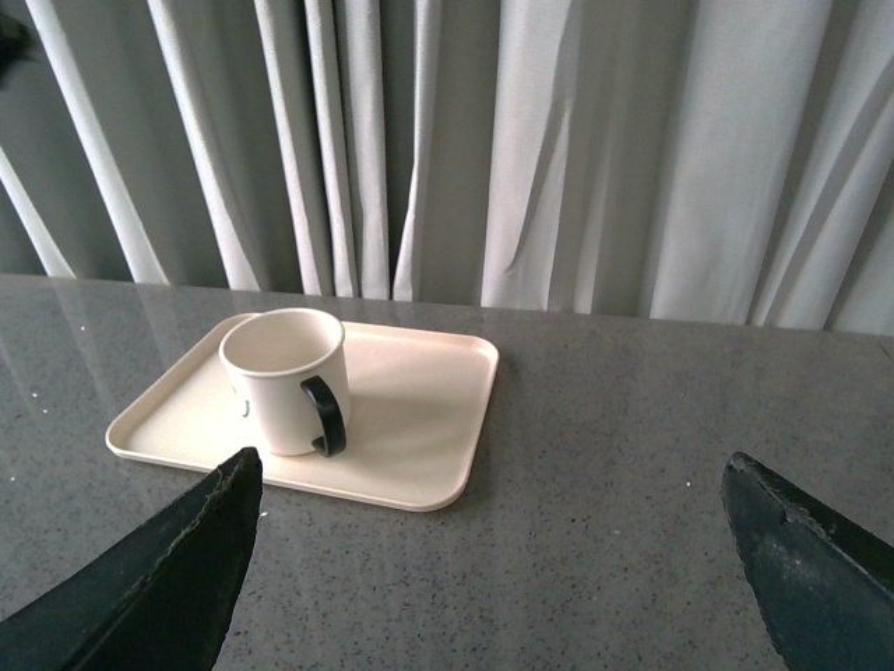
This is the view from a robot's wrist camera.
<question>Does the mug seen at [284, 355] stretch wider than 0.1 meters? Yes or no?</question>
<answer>No.</answer>
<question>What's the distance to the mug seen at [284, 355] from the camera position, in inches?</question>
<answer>18.1 inches.</answer>
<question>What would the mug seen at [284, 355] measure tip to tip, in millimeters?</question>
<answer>115 millimeters.</answer>
